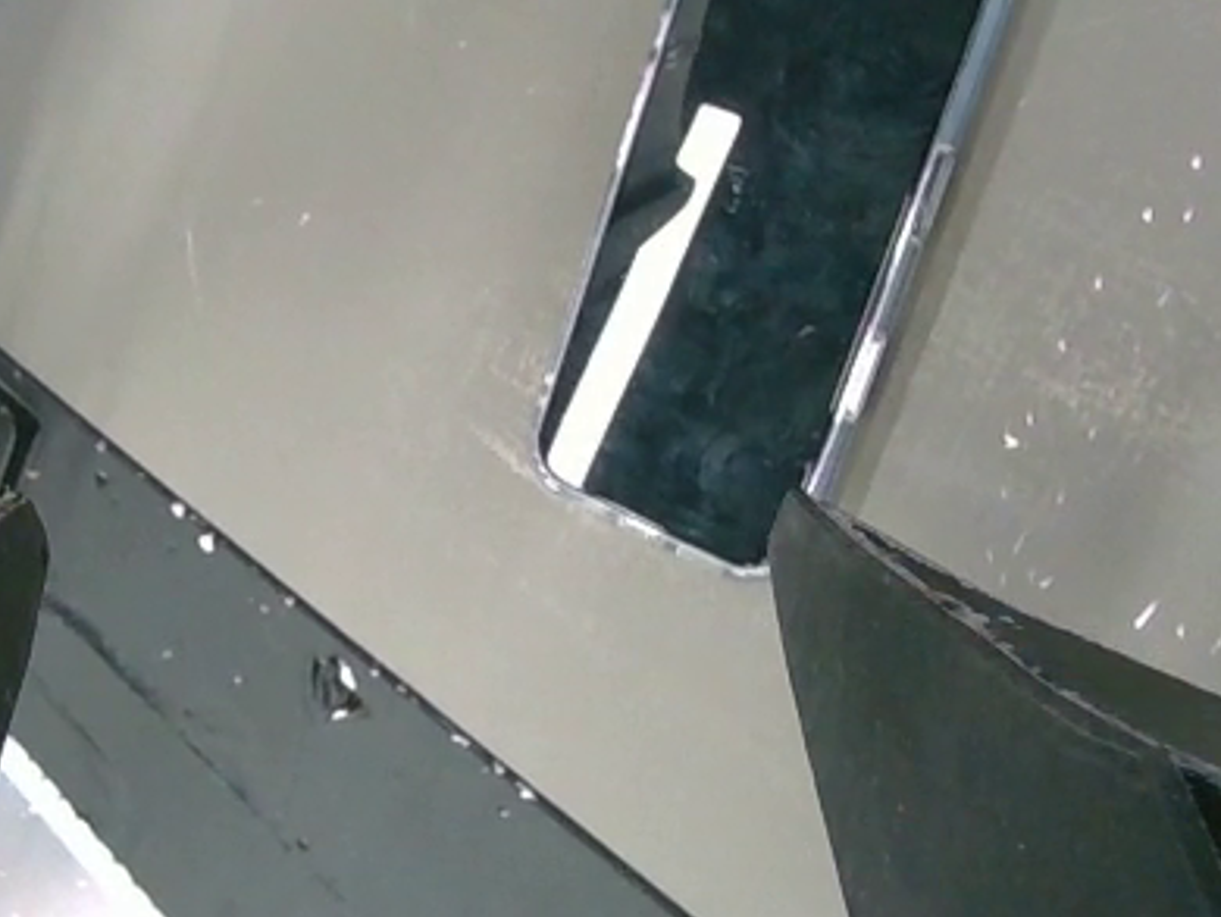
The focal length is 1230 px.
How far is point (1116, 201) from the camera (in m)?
0.244
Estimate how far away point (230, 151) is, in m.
0.395
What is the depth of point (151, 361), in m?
0.412
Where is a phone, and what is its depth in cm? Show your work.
Pixel: (831, 26)
Edge pixels: (620, 162), (917, 263)
Size in pixels = √((917 − 620)² + (263 − 162)²) = 314 px
Real size ≈ 7.5 cm
Distance from the camera = focal length × real size ÷ size in pixels = 1230 × 7.5 ÷ 314 = 29.4 cm
